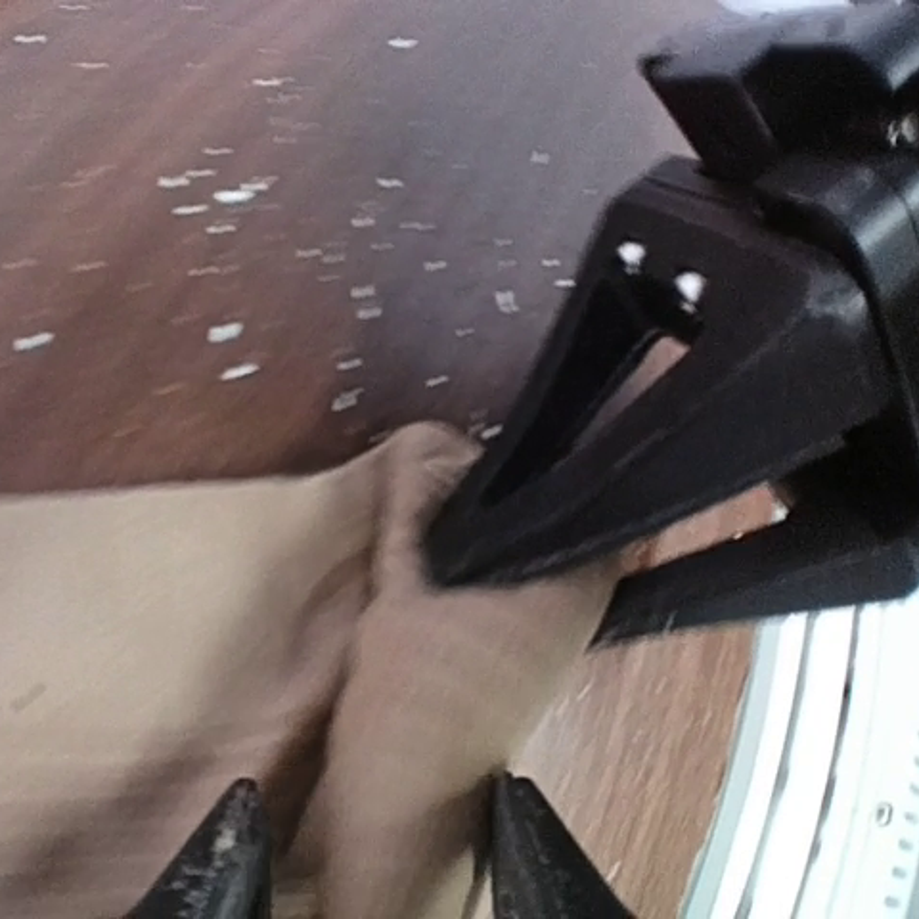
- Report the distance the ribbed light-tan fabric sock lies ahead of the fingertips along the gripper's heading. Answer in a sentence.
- Looking down the gripper's axis, the fingertips are behind the ribbed light-tan fabric sock by 0.9 centimetres.
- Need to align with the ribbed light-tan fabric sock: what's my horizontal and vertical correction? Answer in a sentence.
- To line the gripper up with the ribbed light-tan fabric sock, it should move 6.7 centimetres left and 1.0 centimetres up.
